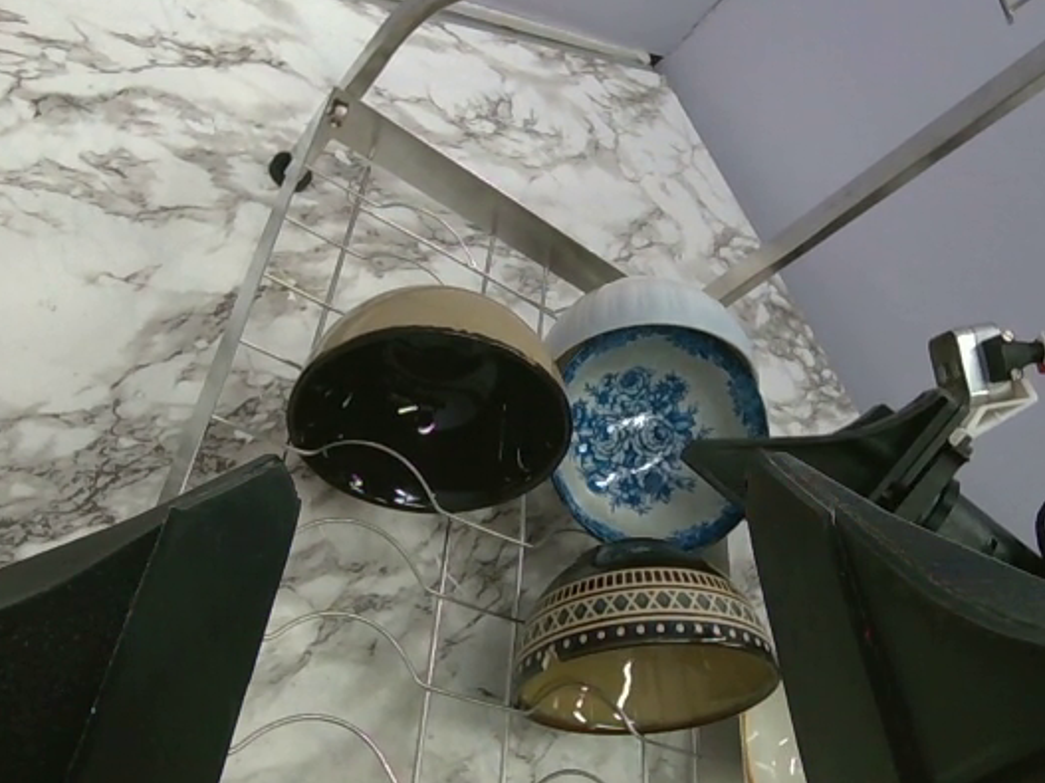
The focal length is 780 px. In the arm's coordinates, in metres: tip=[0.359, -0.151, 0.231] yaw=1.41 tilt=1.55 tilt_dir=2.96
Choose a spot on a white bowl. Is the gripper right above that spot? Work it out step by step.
White bowl: pixel (631, 302)
Where the gripper would land: (163, 710)
Error right in the picture ≈ 0.126 m
Error up in the picture ≈ 0.177 m
Picture right, in the arm's axes = (cos(yaw), sin(yaw)) = (cos(1.41), sin(1.41)) = (0.160, 0.987)
Picture up, in the arm's axes = (-sin(yaw), cos(yaw)) = (-0.987, 0.160)
Move = error right × picture right + error up × picture up = 0.126 × (0.160, 0.987) + 0.177 × (-0.987, 0.160) = (-0.155, 0.153) m
Target = tip + move = (0.359, -0.151) + (-0.155, 0.153) = (0.204, 0.002) m
Distance to move = √((-0.155)² + 0.153²) = 0.218 m
Lined up (within 0.02 m)? 0.218 ≥ 0.02, so no
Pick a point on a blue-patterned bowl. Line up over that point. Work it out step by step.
Blue-patterned bowl: pixel (649, 387)
Where the gripper would land: (163, 710)
Error right in the picture ≈ 0.173 m
Error up in the picture ≈ 0.170 m
Picture right, in the arm's axes = (cos(yaw), sin(yaw)) = (cos(1.41), sin(1.41)) = (0.160, 0.987)
Picture up, in the arm's axes = (-sin(yaw), cos(yaw)) = (-0.987, 0.160)
Move = error right × picture right + error up × picture up = 0.173 × (0.160, 0.987) + 0.170 × (-0.987, 0.160) = (-0.140, 0.198) m
Target = tip + move = (0.359, -0.151) + (-0.140, 0.198) = (0.219, 0.047) m
Distance to move = √((-0.140)² + 0.198²) = 0.242 m
Lined up before the move (within 0.02 m)? 0.242 ≥ 0.02, so no
